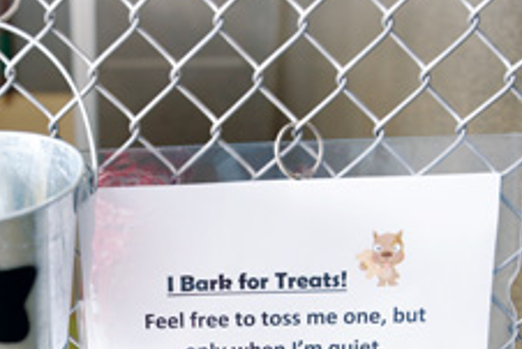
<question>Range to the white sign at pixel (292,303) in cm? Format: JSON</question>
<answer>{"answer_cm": 92.8}</answer>
